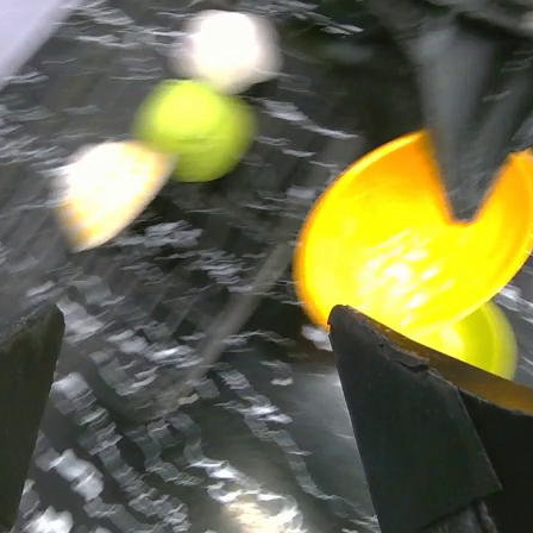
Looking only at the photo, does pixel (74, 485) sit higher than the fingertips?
No.
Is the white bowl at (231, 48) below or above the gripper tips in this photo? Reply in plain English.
In the photo, the white bowl at (231, 48) is above the gripper tips.
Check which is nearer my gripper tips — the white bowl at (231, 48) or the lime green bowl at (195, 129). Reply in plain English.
The lime green bowl sits closer.
